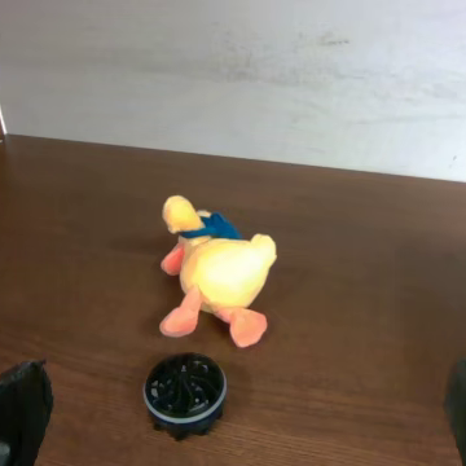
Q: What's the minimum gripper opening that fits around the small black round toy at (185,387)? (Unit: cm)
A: approximately 4.9 centimeters
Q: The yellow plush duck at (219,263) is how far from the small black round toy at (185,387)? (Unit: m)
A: approximately 0.097 meters
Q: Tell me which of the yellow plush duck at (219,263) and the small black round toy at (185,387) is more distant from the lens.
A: the yellow plush duck
